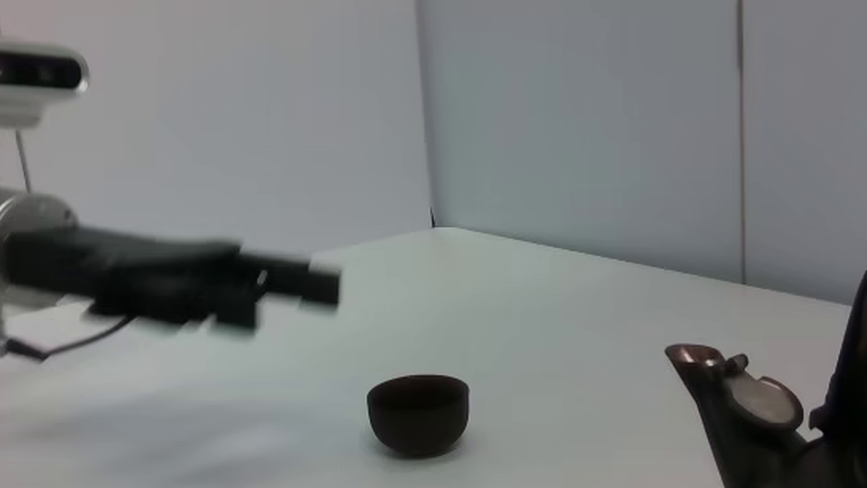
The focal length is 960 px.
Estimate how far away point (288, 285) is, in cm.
46.5
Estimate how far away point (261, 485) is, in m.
0.46
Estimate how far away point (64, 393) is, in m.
0.63
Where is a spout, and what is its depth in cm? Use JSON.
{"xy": [723, 393], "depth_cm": 29.2}
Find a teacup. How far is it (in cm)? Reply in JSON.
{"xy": [418, 412], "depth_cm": 45.7}
